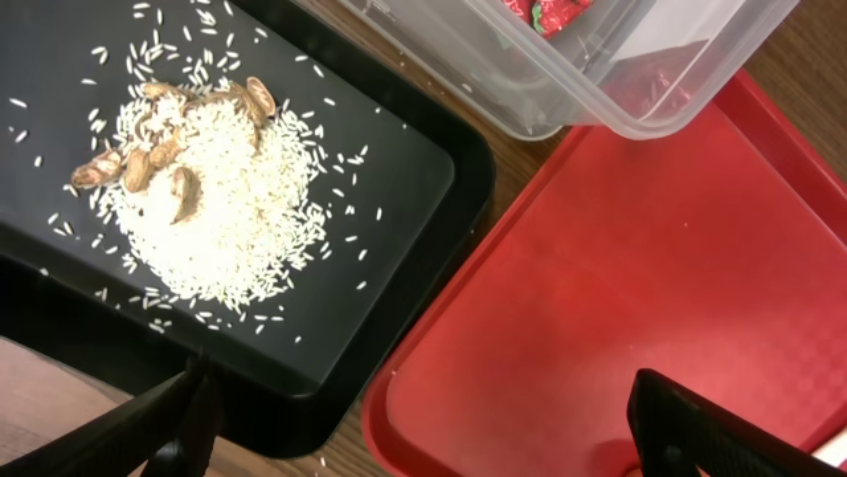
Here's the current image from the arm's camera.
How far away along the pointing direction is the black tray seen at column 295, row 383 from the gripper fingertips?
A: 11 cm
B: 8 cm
A
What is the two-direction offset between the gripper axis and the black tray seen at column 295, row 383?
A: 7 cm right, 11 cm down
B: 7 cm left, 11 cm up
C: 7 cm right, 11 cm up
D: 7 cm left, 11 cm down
D
